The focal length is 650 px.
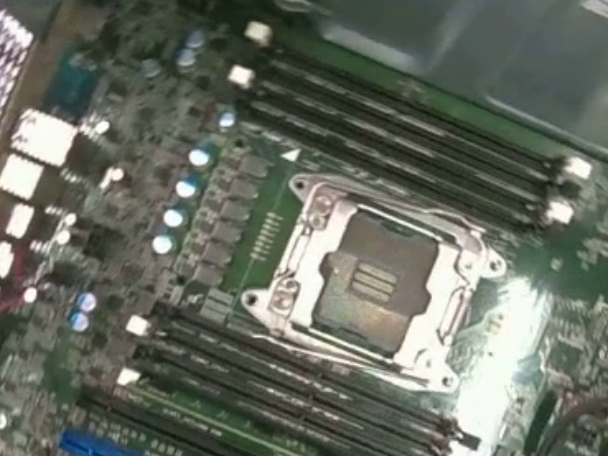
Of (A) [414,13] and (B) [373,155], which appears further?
(B) [373,155]

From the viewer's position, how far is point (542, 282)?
291mm

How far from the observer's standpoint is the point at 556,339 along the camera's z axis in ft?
0.946

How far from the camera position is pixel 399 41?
0.893 ft

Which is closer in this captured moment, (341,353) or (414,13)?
(414,13)

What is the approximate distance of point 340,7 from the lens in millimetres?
269

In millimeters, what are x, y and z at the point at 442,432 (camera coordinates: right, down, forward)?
(61, 90, 280)

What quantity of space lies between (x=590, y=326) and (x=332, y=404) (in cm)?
12.2

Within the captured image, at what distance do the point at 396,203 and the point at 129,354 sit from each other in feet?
0.432

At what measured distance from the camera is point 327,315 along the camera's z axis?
0.936 feet

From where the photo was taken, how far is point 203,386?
0.283 m

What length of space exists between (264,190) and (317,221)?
2.8cm

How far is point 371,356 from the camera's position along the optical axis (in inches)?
11.08

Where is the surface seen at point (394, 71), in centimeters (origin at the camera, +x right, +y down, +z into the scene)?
(4.1, -7.0, 30.2)

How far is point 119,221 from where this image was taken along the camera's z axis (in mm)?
291

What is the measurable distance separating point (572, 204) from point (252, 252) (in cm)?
14.1

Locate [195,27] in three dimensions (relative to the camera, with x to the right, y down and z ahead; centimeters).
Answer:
(-4.9, -9.0, 29.9)

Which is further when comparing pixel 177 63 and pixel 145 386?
pixel 177 63

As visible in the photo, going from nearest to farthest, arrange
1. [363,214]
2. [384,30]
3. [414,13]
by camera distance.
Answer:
[414,13] < [384,30] < [363,214]

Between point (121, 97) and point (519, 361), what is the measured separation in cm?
21.4

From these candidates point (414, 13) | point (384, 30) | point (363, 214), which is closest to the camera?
point (414, 13)

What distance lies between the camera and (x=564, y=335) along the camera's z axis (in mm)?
289

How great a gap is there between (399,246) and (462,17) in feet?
0.327
